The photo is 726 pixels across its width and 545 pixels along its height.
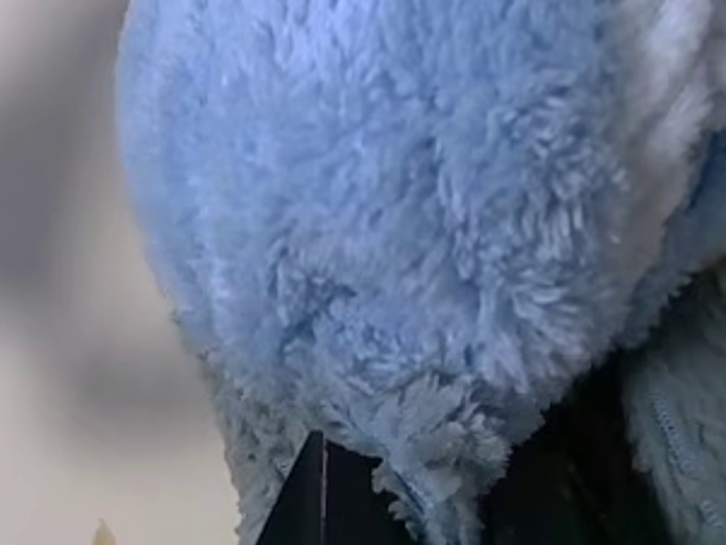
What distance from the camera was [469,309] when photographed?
0.093 meters

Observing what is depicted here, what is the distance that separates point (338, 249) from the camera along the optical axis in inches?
3.73

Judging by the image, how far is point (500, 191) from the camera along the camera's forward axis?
0.089m

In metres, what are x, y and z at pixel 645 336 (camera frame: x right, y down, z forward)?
(0.031, 0.007, 0.103)

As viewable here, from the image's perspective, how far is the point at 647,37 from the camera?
0.282 feet

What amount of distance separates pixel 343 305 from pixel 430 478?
2.0 centimetres

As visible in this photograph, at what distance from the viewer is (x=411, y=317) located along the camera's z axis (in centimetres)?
9.4

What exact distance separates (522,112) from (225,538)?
99 mm

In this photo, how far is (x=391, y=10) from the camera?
0.294ft

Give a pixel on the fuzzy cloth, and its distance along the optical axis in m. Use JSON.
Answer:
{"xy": [432, 189], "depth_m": 0.090}

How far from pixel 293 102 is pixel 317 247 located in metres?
0.014

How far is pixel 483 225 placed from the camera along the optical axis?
9.0 cm

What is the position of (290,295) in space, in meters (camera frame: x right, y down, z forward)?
(-0.008, 0.003, 0.099)

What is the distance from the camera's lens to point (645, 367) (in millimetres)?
103
